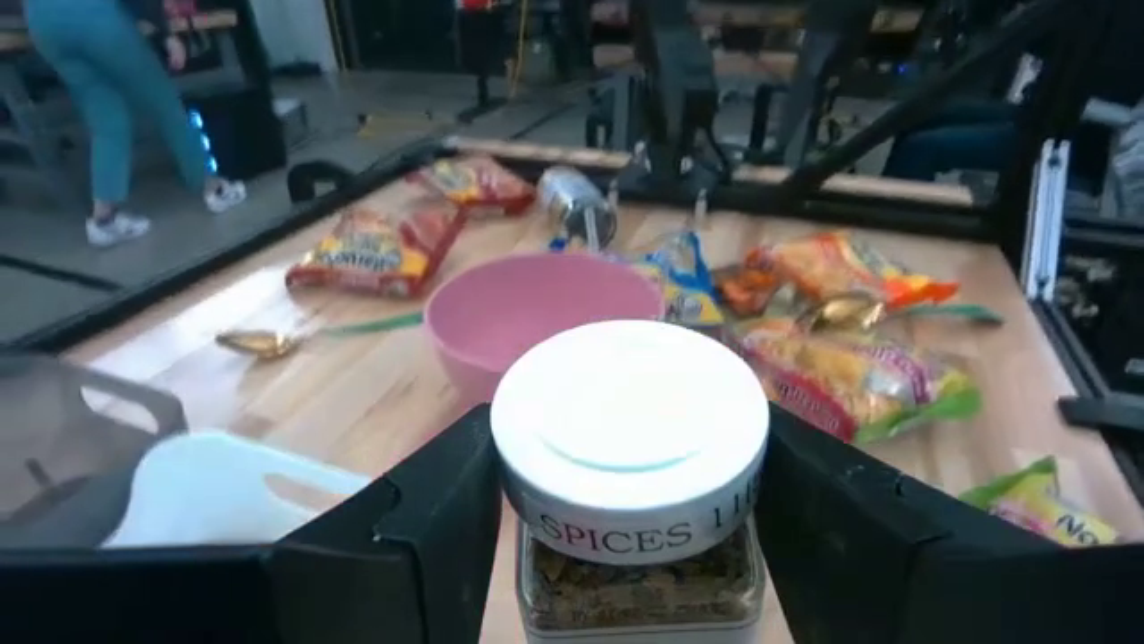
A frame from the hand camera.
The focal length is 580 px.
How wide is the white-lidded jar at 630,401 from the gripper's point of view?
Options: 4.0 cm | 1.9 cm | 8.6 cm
4.0 cm
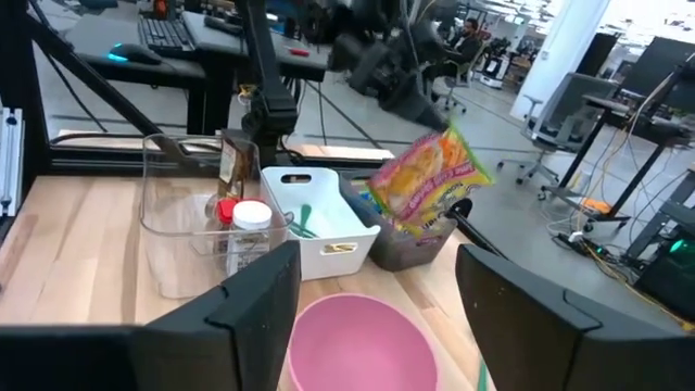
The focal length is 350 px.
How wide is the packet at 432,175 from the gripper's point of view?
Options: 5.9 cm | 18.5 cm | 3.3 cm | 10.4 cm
10.4 cm
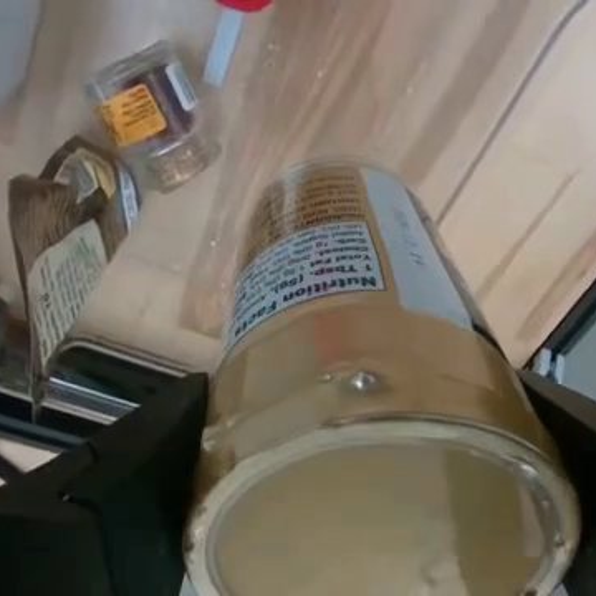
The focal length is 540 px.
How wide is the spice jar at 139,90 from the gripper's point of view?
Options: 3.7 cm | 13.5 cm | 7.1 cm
3.7 cm
